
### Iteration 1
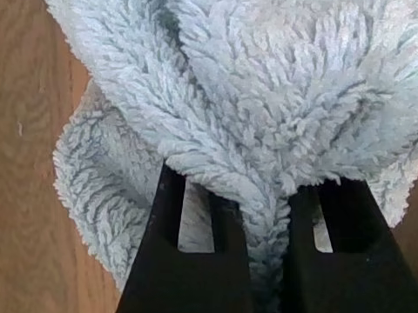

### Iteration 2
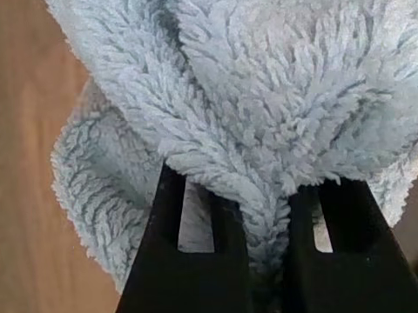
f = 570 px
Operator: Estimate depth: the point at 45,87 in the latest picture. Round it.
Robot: 49 centimeters
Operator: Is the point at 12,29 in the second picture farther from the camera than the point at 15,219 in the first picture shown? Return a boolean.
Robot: False
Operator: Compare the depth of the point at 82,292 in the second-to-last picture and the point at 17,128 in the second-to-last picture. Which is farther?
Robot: The point at 82,292 in the second-to-last picture
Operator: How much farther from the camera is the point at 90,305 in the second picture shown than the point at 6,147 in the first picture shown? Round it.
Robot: 11 centimeters
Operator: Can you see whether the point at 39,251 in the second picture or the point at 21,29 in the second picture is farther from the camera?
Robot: The point at 39,251 in the second picture
